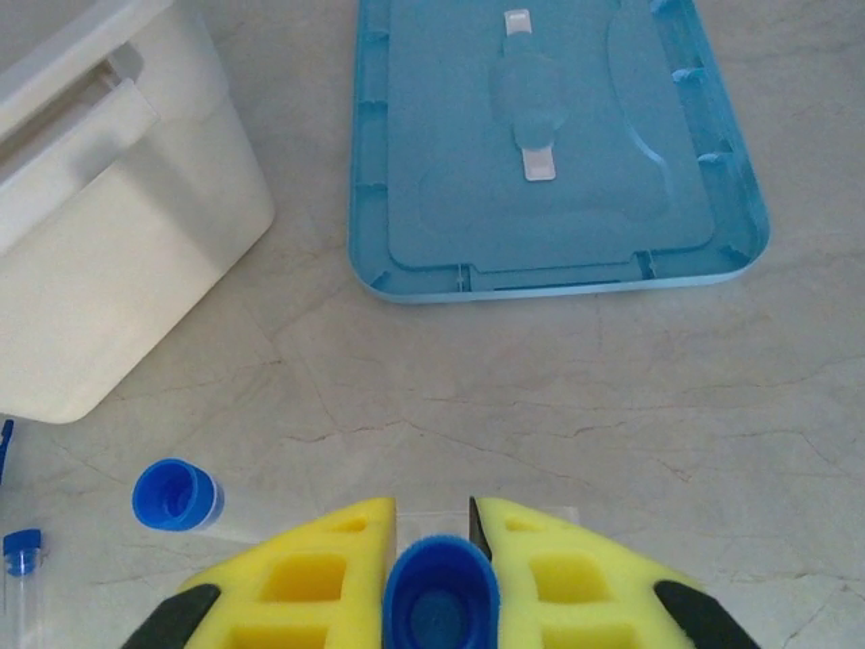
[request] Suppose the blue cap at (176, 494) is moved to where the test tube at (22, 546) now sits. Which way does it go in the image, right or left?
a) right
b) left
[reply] b
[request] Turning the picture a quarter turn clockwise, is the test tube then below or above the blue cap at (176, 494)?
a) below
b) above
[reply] b
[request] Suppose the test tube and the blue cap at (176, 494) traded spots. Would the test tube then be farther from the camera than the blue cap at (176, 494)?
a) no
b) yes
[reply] a
